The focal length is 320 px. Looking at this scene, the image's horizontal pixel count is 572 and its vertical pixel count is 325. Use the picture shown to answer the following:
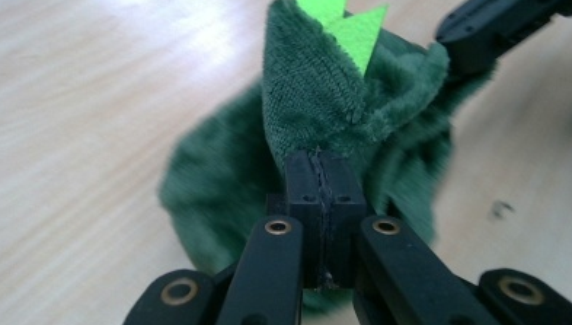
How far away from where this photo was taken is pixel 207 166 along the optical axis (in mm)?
139

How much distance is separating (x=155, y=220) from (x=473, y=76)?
18.6 centimetres

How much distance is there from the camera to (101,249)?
17.6 cm

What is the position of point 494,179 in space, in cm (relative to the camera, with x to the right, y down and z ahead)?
(13.0, 1.1, 19.9)

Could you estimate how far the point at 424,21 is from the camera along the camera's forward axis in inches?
11.15

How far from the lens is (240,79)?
0.25 meters

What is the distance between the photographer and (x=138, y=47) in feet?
0.88

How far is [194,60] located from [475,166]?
222 millimetres

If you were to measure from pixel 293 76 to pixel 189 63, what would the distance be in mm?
183

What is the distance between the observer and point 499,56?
0.452ft

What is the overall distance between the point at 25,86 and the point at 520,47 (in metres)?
0.40

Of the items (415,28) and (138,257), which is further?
(415,28)

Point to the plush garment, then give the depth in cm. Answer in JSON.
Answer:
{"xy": [320, 102], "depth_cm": 10.4}

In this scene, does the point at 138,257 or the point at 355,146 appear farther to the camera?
the point at 138,257

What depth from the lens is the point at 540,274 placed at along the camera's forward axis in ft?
0.55

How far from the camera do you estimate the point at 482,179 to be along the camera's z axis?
19.9 cm

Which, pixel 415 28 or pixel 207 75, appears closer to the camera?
pixel 207 75

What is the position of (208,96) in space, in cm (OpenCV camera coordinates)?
(-5.8, -4.9, 23.7)
